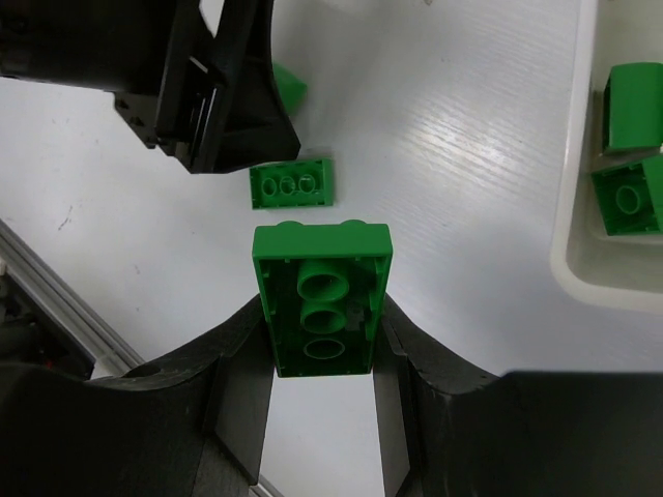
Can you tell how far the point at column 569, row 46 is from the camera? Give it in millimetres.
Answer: Estimated at 202 mm.
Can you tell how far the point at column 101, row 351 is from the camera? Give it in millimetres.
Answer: Estimated at 431 mm.
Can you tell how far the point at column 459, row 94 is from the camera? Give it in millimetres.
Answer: Estimated at 231 mm.
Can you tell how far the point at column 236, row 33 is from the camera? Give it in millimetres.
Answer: Estimated at 177 mm.
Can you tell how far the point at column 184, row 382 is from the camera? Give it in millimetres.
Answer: Estimated at 64 mm.
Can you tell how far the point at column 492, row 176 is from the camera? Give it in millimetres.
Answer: Estimated at 228 mm.
